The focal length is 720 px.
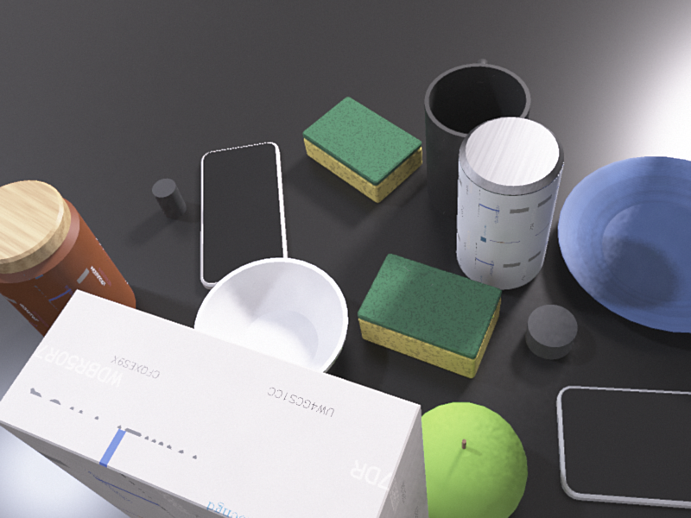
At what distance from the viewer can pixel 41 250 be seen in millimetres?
452

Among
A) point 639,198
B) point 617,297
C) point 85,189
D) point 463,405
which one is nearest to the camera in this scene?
point 463,405

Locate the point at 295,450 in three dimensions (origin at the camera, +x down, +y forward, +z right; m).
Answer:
(0.070, 0.263, -0.018)

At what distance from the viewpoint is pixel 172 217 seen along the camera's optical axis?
0.618 metres

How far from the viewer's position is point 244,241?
0.587 meters

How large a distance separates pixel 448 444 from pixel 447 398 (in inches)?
3.55

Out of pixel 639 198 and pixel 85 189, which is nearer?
pixel 639 198

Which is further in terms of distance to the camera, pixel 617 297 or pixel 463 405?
pixel 617 297

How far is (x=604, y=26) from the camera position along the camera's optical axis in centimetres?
69.0

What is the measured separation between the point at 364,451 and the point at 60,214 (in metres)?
0.294

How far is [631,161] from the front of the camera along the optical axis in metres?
0.573

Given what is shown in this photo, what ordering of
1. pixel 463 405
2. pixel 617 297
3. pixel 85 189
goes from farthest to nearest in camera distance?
1. pixel 85 189
2. pixel 617 297
3. pixel 463 405

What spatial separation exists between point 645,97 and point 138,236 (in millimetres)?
457

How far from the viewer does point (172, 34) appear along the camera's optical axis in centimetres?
75.9

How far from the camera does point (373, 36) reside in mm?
720

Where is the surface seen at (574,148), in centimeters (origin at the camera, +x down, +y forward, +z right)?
(-9.4, 61.2, 19.5)

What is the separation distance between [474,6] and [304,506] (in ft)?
1.982

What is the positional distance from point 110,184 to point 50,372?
386mm

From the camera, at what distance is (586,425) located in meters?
0.472

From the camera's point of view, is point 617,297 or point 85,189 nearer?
point 617,297

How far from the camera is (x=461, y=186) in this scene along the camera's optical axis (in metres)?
0.477

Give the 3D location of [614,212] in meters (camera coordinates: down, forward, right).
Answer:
(-0.036, 0.565, 0.211)

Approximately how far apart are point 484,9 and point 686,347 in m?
0.396
